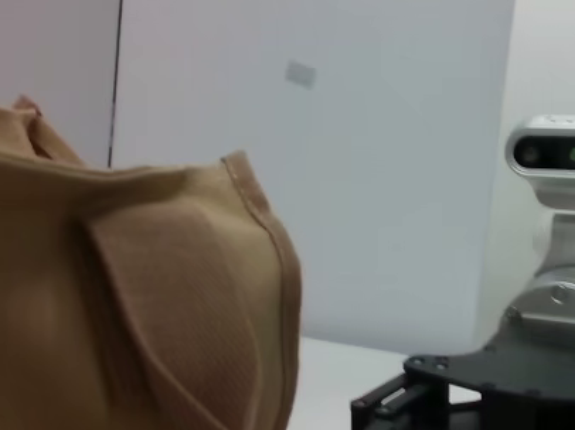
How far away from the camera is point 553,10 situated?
1757mm

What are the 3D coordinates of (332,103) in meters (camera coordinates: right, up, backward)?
(0.046, 0.116, -0.892)

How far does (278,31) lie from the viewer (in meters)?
0.891

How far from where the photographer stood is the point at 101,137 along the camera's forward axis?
3.015 feet

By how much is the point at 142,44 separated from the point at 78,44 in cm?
8.9

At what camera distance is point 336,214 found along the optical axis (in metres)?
0.911

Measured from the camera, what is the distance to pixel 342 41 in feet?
2.884

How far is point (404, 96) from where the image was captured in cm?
87.5

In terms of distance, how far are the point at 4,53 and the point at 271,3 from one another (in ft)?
0.902

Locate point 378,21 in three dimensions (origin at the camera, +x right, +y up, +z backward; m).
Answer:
(0.092, 0.196, -0.868)

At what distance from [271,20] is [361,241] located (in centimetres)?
24.9

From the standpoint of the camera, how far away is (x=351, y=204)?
2.971ft

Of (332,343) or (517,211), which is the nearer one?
(332,343)

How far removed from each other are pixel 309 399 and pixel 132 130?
1.204ft

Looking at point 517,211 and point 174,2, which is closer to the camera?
point 174,2

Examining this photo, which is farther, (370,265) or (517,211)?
(517,211)

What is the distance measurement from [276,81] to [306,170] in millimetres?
98

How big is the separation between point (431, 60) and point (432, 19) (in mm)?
40

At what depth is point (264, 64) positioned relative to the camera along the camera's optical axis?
2.952 feet

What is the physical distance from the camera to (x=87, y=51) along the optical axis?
863 mm

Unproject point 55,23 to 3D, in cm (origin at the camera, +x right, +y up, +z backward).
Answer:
(-21.0, 17.6, -80.6)
